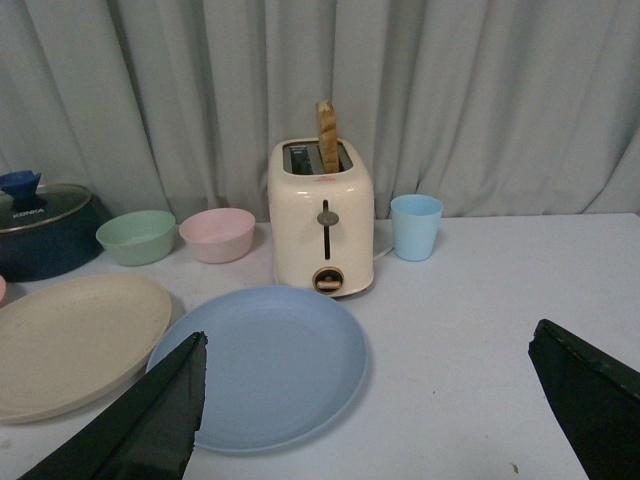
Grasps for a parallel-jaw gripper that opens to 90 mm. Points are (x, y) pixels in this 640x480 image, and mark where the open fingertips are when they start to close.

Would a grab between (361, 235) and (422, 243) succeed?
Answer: No

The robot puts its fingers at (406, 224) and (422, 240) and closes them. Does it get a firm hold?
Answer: No

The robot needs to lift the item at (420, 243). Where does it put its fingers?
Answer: [[384, 223], [444, 231]]

